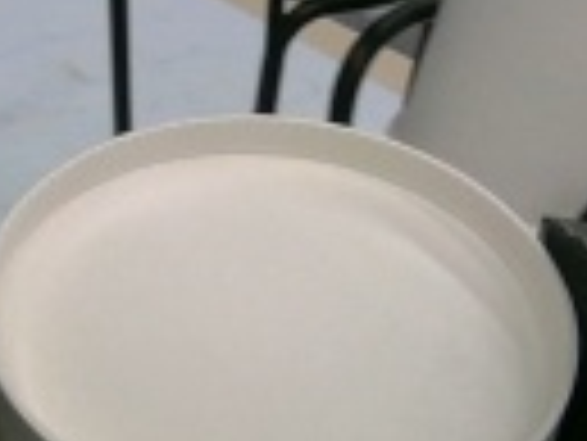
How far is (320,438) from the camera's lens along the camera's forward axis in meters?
0.08

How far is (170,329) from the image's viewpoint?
0.09 metres

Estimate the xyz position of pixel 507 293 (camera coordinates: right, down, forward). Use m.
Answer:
(0.020, 0.007, 0.098)

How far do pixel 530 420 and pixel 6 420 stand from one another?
45 millimetres

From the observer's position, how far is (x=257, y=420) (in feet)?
0.27

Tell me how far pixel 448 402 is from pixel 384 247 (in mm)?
18

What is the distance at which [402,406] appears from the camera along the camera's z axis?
86mm

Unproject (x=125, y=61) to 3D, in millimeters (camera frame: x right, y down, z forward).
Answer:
(-56, -52, 330)

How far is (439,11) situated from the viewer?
254 millimetres

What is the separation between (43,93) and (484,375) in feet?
1.39

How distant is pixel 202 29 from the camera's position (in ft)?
1.87

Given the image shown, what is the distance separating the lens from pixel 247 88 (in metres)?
0.52

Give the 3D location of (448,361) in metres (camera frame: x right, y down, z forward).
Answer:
(0.014, 0.013, 0.091)

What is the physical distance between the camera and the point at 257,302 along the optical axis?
0.304 ft

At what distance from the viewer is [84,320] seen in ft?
0.29
